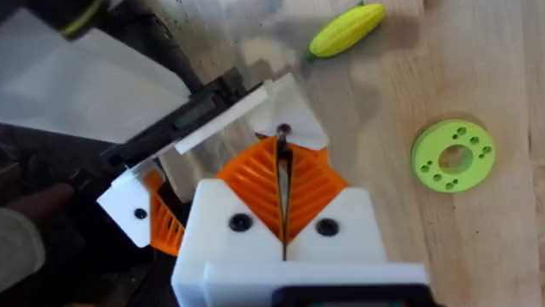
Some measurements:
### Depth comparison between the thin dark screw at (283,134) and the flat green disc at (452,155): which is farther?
The flat green disc

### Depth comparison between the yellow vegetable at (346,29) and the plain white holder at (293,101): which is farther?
The yellow vegetable

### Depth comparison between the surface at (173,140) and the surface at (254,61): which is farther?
The surface at (254,61)

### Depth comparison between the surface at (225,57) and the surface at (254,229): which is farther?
The surface at (225,57)

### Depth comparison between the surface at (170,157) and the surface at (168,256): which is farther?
The surface at (170,157)

